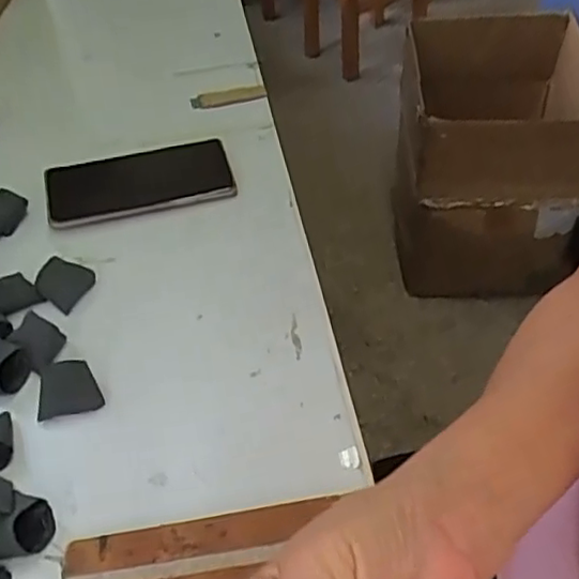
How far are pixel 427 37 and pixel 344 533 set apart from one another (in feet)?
3.91

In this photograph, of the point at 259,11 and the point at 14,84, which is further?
the point at 259,11

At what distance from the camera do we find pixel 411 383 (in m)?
1.36

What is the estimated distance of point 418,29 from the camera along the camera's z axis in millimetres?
1303

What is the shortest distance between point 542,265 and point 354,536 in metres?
1.26

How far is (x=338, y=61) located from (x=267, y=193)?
5.041ft

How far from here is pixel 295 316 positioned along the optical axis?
51.7 cm

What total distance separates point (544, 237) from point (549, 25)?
42.1 cm

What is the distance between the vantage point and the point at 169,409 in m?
0.49

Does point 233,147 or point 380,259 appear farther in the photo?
point 380,259

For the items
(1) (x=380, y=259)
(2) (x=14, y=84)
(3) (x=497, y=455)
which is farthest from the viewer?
(1) (x=380, y=259)

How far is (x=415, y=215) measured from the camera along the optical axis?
133.7cm

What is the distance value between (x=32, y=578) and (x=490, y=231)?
3.720ft

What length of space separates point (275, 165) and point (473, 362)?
2.915 ft

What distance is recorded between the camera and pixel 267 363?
19.38 inches

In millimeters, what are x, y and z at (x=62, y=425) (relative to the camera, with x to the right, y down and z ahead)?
(-157, 94, 475)

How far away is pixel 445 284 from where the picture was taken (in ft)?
4.74

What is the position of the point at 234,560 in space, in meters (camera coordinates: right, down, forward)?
(-0.031, 0.152, 0.380)

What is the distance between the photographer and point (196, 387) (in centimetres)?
49.7

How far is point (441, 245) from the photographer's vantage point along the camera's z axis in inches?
54.05

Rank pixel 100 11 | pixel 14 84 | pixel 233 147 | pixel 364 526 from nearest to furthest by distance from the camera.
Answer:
pixel 364 526
pixel 233 147
pixel 14 84
pixel 100 11

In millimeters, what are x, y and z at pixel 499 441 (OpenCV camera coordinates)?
(90, 65, 291)

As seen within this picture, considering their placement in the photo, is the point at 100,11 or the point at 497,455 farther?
the point at 100,11
